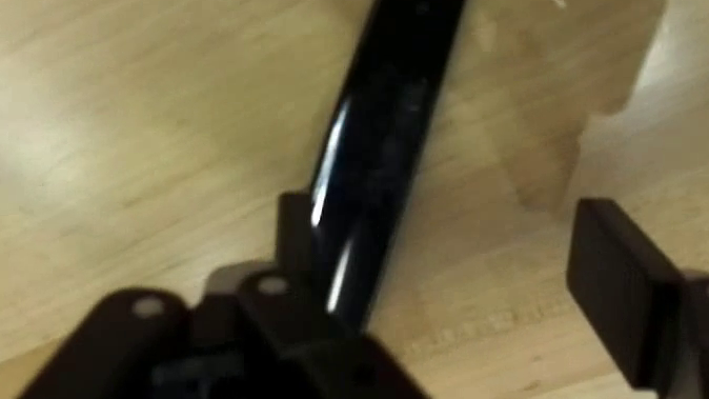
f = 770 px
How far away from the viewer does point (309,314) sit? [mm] 115 millimeters.
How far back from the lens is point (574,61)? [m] Around 0.160 meters.
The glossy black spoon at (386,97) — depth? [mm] It's 156 millimeters away.
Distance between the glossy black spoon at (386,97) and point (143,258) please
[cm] It comes to 7.7 centimeters.
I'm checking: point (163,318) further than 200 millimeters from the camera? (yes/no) no
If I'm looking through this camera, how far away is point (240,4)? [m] 0.152 meters or so.
